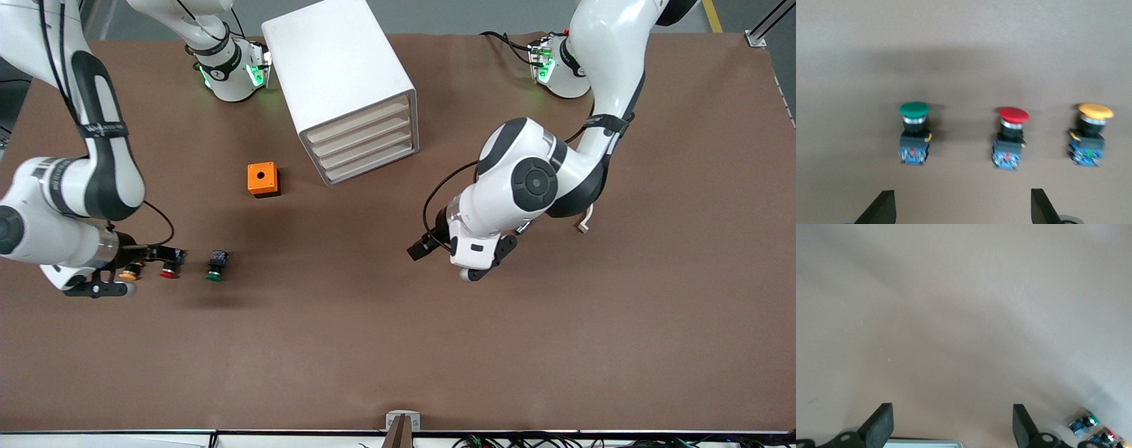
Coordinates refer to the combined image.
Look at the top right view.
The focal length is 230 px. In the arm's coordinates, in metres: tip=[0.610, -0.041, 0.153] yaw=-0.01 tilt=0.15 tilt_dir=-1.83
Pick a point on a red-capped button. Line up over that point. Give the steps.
Red-capped button: pixel (1010, 138)
Where the gripper would land: (973, 122)
Offset right in the image ≈ 0.050 m
Offset up in the image ≈ -0.012 m
Image right, in the arm's axes = (cos(yaw), sin(yaw)) = (cos(-0.01), sin(-0.01)) = (1.000, -0.010)
Image up, in the arm's axes = (-sin(yaw), cos(yaw)) = (0.010, 1.000)
Move = offset right × image right + offset up × image up = 0.050 × (1.000, -0.010) + (-0.012) × (0.010, 1.000) = (0.050, -0.013) m
Target = tip + move = (0.610, -0.041) + (0.050, -0.013) = (0.660, -0.054) m
Length of the move = √(0.050² + (-0.013)²) = 0.052 m
Already lined up (within 0.02 m)? 0.052 ≥ 0.02, so no
